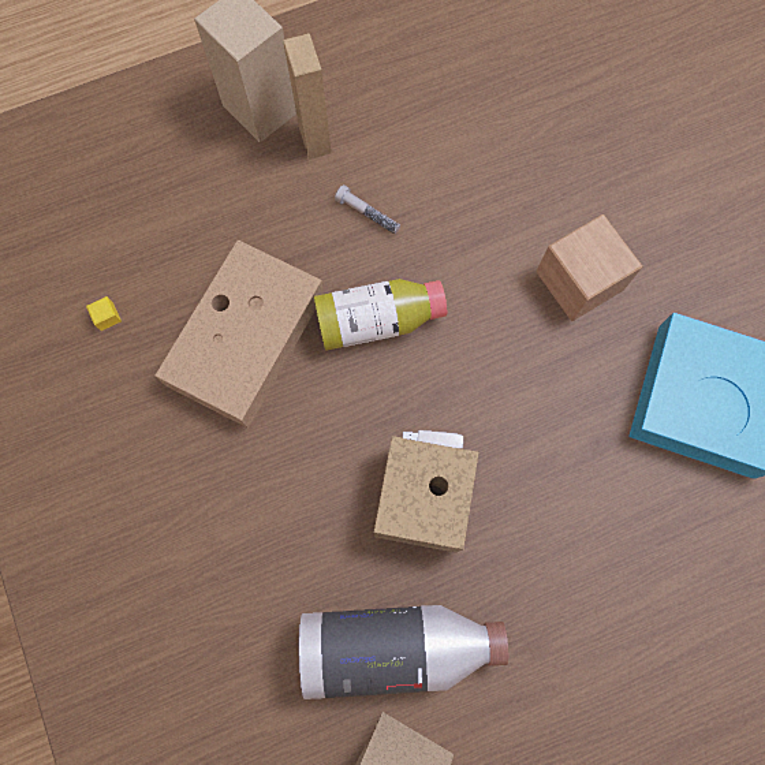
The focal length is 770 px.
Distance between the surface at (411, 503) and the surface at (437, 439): 7cm
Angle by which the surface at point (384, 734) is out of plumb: 37 degrees
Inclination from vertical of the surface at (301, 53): 90 degrees
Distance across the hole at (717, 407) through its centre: 5cm
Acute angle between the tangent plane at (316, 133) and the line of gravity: 0 degrees
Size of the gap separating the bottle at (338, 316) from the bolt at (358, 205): 5cm
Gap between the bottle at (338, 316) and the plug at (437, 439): 8cm
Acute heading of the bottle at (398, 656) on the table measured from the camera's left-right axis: 3 degrees
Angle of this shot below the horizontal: 75 degrees
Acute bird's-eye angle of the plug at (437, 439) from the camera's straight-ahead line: 85 degrees
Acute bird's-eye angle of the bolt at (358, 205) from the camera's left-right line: 35 degrees
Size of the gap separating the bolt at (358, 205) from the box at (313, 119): 4cm
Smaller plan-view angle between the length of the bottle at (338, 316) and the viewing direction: 78 degrees
